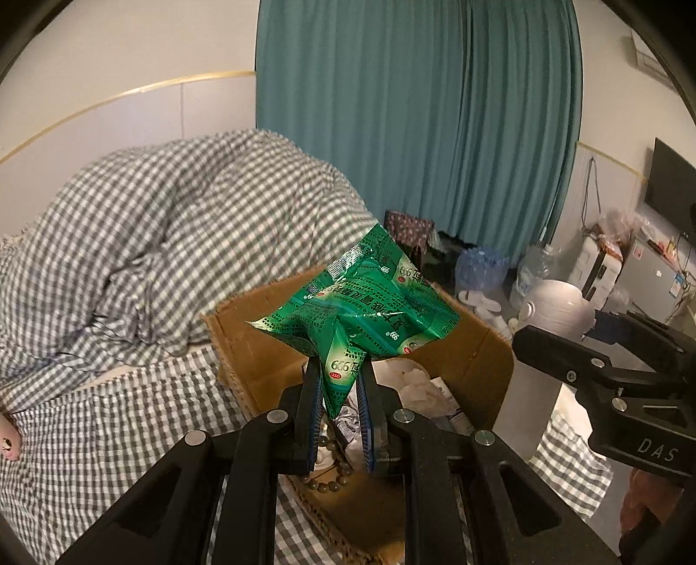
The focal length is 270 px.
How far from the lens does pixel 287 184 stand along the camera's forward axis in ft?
1.36

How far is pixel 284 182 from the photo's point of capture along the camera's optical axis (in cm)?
41.3

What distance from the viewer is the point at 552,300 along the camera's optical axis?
99 millimetres

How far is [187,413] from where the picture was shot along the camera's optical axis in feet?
1.00

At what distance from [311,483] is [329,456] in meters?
0.04

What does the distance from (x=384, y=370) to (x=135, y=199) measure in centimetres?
41.1

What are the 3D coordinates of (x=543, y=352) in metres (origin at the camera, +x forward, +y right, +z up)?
(0.092, 0.092, -0.024)

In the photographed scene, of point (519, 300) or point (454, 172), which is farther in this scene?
point (454, 172)

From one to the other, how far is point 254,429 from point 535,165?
206.5 centimetres

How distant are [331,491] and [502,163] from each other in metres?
2.11

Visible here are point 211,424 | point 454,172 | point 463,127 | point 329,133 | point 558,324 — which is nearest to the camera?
point 558,324

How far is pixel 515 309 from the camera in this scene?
1.42 metres

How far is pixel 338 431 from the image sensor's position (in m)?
0.22

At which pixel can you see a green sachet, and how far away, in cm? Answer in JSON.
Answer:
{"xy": [361, 304], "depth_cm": 10.1}

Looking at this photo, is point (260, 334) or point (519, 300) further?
point (519, 300)

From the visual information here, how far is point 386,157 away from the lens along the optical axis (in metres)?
1.53

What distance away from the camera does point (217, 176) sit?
1.283ft

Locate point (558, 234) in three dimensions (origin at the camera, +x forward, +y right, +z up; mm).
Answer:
(1272, 1442, 412)
